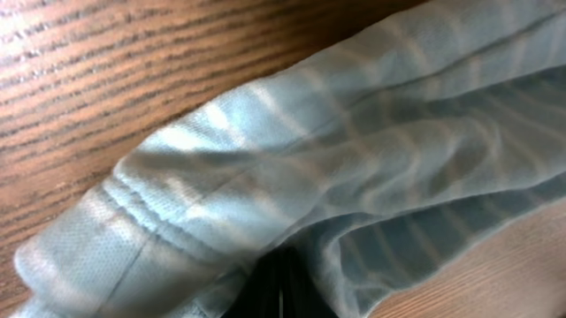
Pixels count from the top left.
depth of the point at x=539, y=80:
3.6 inches
the point at x=177, y=301 distance to camera:
3.0 inches
the point at x=377, y=108 depth value:
2.9 inches
camera range to the point at x=299, y=269:
3.0 inches
depth at the point at x=197, y=209:
2.5 inches
